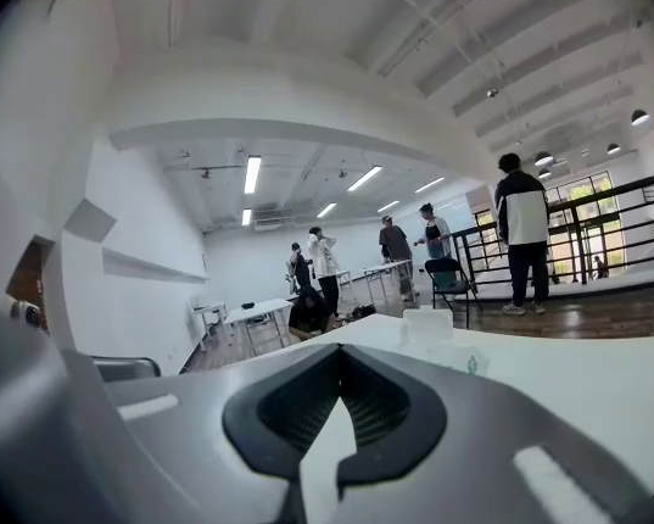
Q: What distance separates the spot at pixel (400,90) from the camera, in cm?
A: approx. 197.1 centimeters
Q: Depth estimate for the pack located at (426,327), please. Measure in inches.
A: approx. 10.6 inches
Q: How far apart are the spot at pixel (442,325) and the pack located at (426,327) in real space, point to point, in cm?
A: approx. 2.7 centimeters
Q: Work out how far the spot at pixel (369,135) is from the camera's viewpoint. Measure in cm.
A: approx. 153.1 centimeters
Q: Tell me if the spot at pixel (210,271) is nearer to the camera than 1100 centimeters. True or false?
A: true
